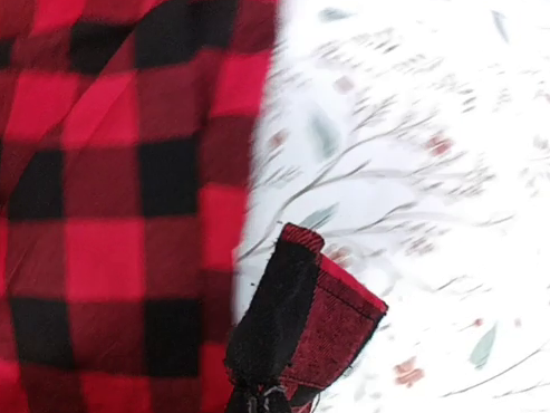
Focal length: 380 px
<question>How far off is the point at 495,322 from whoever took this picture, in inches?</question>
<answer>7</answer>
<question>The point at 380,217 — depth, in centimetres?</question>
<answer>19</answer>
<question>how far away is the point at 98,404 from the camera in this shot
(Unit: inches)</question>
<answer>6</answer>
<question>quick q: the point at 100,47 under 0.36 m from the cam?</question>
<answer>Yes.</answer>
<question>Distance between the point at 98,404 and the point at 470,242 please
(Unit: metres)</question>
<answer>0.22</answer>
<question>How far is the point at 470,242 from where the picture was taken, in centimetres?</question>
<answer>19</answer>
